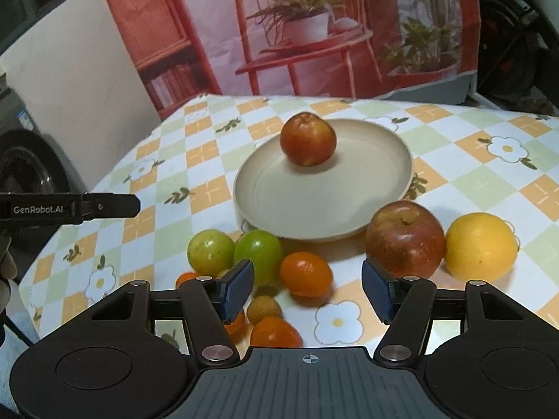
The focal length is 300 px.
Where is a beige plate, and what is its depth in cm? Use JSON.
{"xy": [326, 201], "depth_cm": 32.2}
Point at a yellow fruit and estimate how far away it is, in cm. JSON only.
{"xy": [482, 245], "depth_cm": 18.7}
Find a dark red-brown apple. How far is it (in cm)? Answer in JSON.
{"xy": [405, 238], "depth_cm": 20.2}
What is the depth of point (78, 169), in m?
1.14
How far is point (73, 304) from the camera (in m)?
0.29
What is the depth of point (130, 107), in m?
1.08
